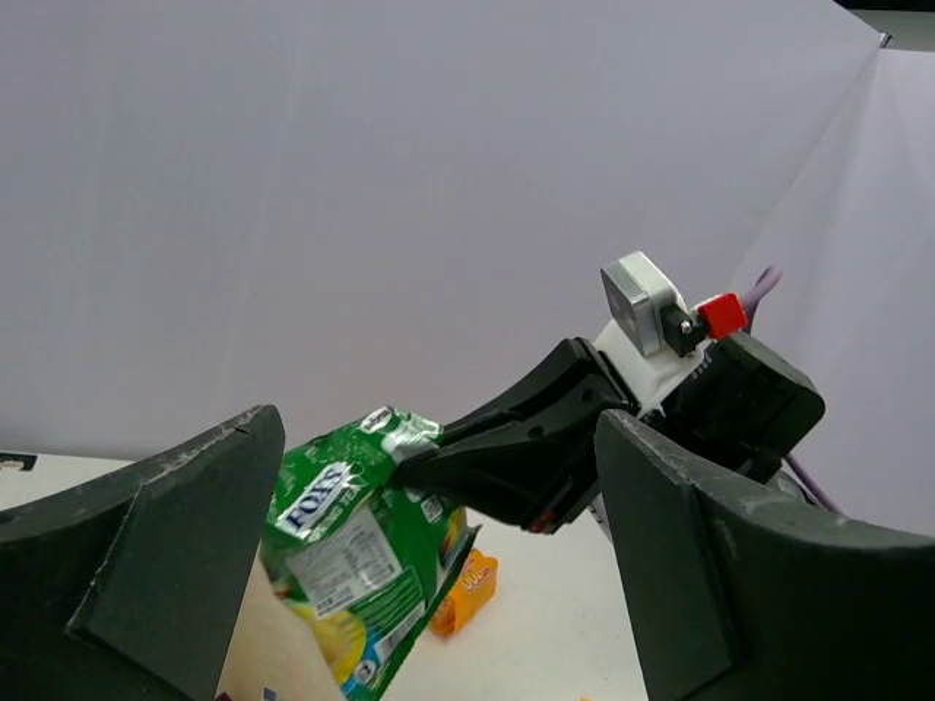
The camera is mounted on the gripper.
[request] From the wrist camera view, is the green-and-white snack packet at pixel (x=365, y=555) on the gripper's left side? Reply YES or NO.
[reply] YES
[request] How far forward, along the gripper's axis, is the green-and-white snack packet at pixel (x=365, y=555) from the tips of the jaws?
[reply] 2.5 centimeters in the pointing direction.
